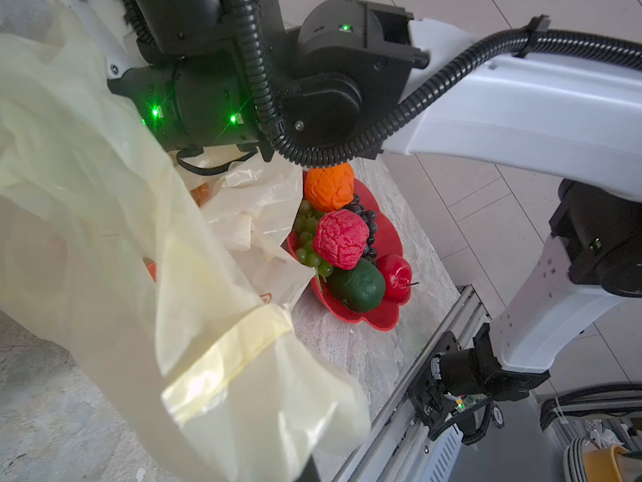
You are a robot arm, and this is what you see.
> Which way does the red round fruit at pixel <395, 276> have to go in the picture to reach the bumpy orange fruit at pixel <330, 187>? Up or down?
Up.
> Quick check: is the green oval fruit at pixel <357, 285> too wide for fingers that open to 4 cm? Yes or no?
Yes.
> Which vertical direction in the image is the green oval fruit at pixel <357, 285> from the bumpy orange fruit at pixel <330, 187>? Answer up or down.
Down.
